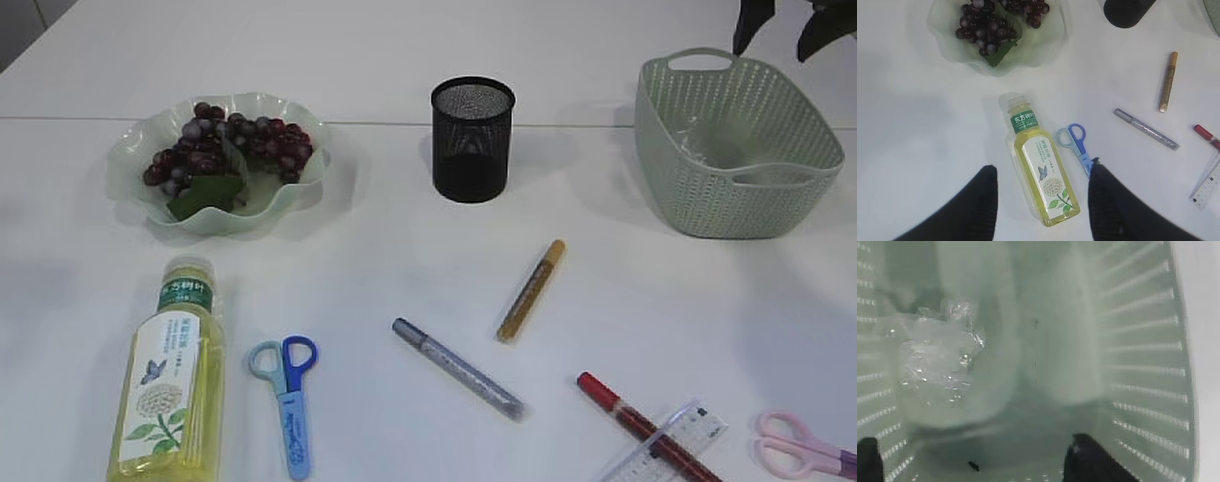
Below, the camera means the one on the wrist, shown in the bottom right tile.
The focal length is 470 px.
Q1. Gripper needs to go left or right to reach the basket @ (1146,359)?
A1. right

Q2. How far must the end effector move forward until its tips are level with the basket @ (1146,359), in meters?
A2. 0.107

